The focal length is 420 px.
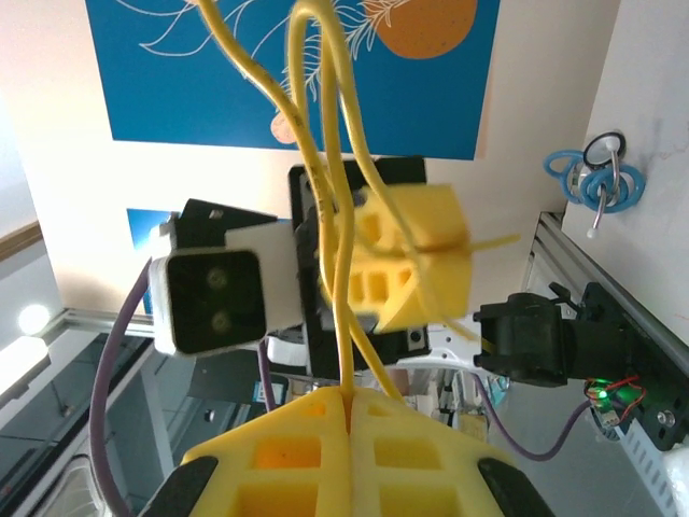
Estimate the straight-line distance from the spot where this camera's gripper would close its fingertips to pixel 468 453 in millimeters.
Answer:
35

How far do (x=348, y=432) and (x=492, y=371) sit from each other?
390mm

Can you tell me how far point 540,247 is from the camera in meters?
0.693

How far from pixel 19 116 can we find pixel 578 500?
102.7 cm

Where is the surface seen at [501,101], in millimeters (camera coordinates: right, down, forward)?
(238, -235, 629)

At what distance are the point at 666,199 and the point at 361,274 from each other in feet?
1.292

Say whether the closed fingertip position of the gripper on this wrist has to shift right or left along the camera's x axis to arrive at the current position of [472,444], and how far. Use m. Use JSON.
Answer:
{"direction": "right", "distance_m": 0.019}

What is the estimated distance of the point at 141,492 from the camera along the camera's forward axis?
447.9 centimetres

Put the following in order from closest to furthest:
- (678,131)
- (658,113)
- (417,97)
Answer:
(678,131) → (658,113) → (417,97)

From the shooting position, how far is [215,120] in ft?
2.260

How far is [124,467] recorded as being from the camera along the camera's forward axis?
171.02 inches

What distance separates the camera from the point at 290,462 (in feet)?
0.234

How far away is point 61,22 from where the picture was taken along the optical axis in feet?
2.134

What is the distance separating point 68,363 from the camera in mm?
3348

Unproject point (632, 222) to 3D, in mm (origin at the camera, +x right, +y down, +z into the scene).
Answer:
(311, -39, 448)

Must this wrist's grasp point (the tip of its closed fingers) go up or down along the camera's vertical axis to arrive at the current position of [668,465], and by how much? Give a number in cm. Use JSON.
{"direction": "down", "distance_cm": 14.9}

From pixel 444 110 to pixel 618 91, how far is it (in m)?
0.228

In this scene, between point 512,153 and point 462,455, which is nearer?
point 462,455

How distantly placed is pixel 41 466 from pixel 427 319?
362.3 cm

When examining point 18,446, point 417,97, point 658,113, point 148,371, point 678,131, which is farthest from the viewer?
point 148,371

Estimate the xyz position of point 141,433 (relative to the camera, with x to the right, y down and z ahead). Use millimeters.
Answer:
(-1975, 1720, 4125)

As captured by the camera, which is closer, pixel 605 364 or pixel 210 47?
pixel 605 364

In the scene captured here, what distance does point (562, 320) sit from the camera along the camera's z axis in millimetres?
441

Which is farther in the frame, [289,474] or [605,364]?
[605,364]

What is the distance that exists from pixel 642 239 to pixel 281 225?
404mm

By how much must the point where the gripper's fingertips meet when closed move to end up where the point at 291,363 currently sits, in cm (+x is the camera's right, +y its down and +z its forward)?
(-6.4, 9.5, 42.4)

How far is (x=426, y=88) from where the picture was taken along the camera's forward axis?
63.3 centimetres
